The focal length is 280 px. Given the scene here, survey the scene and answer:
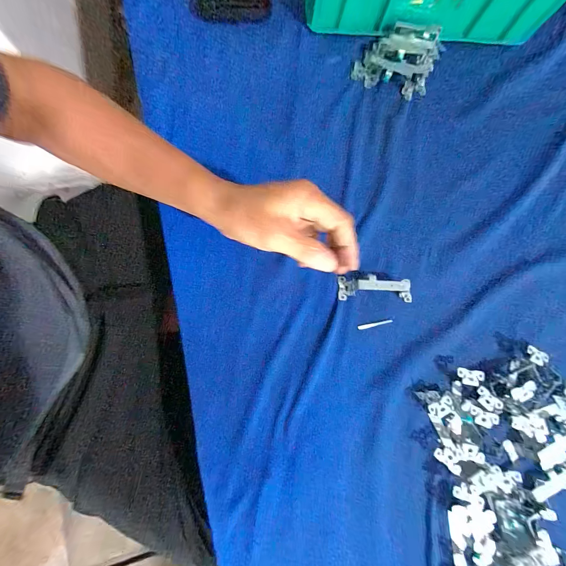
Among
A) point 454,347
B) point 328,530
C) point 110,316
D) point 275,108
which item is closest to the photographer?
point 328,530

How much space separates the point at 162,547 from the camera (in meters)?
0.392

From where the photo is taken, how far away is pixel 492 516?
32.5 centimetres

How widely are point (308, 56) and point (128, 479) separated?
714mm

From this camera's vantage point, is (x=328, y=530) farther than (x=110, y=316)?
No

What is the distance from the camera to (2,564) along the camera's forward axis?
723 millimetres

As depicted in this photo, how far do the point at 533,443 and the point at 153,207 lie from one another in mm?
653

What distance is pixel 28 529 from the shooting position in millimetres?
777

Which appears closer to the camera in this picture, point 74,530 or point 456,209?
point 456,209

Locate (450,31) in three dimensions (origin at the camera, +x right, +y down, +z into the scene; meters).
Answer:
(0.282, -0.423, 0.473)

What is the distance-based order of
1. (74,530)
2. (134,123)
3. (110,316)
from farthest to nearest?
(74,530), (110,316), (134,123)

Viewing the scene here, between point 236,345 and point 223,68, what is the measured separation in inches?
19.40

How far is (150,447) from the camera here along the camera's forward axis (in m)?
0.423

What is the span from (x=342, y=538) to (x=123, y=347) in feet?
1.320

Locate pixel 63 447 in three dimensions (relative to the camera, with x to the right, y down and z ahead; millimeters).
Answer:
(-304, 227, 389)

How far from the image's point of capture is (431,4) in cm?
43.7

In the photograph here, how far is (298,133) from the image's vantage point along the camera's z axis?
55.0cm

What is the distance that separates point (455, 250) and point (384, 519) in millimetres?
382

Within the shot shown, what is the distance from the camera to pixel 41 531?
2.542ft

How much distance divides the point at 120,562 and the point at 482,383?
107.4 cm

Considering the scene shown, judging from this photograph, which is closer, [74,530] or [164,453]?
[164,453]

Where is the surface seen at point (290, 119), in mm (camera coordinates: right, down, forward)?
(14, -314, 542)

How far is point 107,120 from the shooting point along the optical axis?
0.261 m
